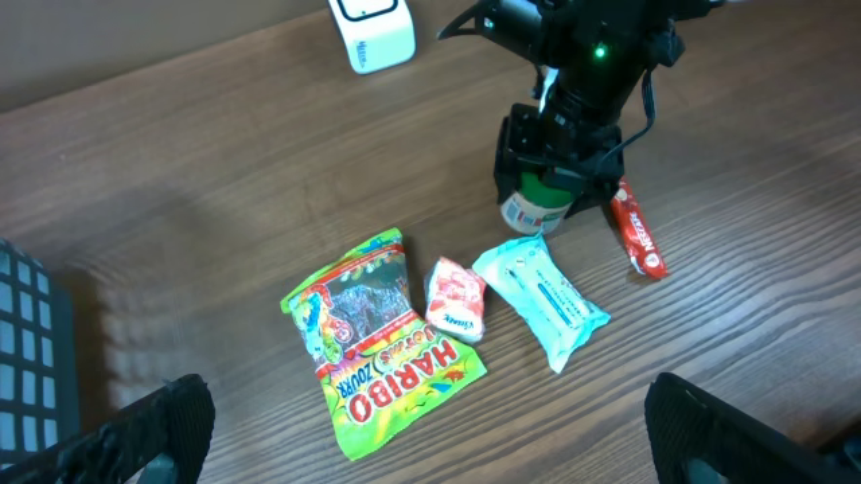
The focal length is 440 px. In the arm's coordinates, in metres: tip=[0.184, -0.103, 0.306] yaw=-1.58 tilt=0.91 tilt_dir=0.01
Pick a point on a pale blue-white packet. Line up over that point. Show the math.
Pale blue-white packet: at (515, 266)
Going straight down, the gripper lands at: (439, 441)
Offset right in the picture ≈ 0.073 m
Offset up in the picture ≈ 0.150 m
Picture right, in the arm's axes = (cos(yaw), sin(yaw)) = (cos(-1.58), sin(-1.58)) = (-0.009, -1.000)
Picture up, in the arm's axes = (-sin(yaw), cos(yaw)) = (1.000, -0.009)
Move = offset right · picture right + offset up · picture up = 0.073 · (-0.009, -1.000) + 0.150 · (1.000, -0.009) = (0.149, -0.074) m
Target = tip + move = (0.184, -0.103) + (0.149, -0.074) = (0.333, -0.177) m
Distance to move = √(0.149² + (-0.074)²) = 0.166 m
Already lined up (within 0.02 m)? 0.166 ≥ 0.02, so no
